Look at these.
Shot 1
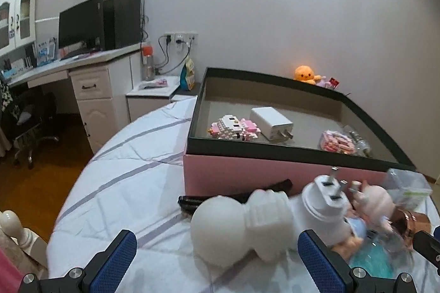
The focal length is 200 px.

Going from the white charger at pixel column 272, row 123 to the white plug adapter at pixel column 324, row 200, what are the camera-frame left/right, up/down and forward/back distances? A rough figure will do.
0 inches to the right, then 3 inches down, then 5 inches back.
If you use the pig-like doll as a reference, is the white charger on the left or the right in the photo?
Left.
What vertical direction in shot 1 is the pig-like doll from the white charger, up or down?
Down.
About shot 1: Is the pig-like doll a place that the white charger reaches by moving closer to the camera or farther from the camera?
Closer.
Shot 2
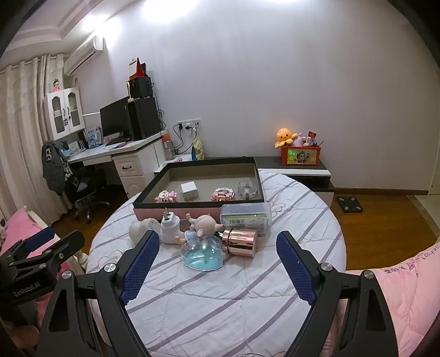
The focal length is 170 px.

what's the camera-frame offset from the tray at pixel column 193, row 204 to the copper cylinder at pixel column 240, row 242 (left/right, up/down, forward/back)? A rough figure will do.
3 inches to the right, then 2 inches down, then 3 inches back.
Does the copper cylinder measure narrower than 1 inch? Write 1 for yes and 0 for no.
0
